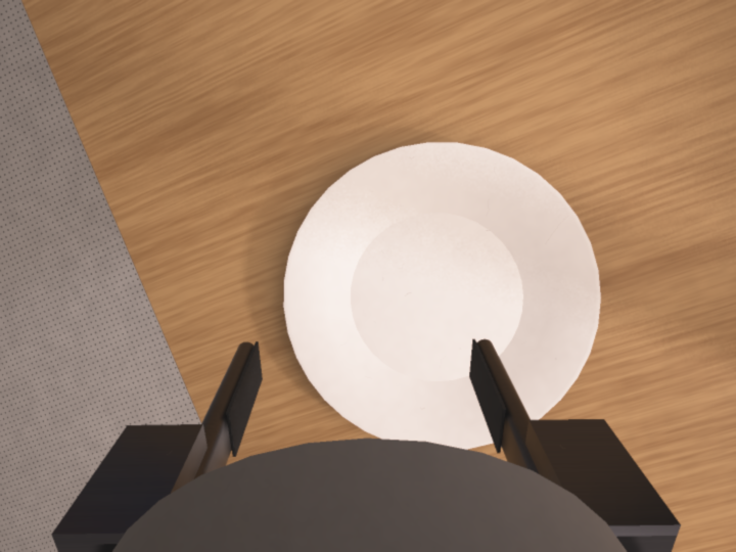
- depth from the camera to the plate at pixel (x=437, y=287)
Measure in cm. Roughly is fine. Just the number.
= 35
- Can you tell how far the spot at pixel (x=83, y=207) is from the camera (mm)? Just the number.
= 1354
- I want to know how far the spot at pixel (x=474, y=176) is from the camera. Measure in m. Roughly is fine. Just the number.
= 0.32
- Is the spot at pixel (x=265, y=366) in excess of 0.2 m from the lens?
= yes
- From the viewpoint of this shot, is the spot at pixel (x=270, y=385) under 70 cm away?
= yes
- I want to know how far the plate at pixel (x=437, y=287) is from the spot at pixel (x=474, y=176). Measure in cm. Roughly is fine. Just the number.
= 9
